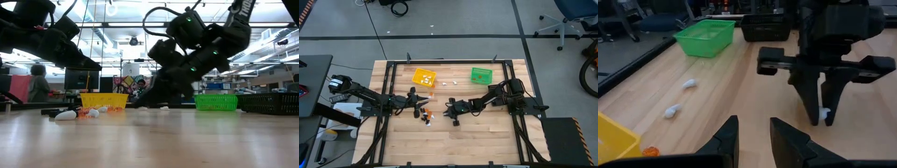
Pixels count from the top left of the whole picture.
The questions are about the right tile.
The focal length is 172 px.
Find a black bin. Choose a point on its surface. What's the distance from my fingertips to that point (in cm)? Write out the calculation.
Where the fingertips would meet: pixel (763, 126), depth: about 11.0 cm
Black bin: pixel (761, 26), depth: about 47.8 cm
Ahead = object depth - fingertip depth = 47.8 - 11.0 = 36.8 cm
Right of the fingertips: about 2.9 cm
Down from the fingertips: about -21.5 cm
Total distance = sqrt(ahead^2 + right^2 + down^2) = sqrt(36.8^2 + 2.9^2 + (-21.5)^2) = 42.7 cm
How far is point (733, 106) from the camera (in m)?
0.30
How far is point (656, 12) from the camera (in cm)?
217.4
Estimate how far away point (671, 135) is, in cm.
25.4
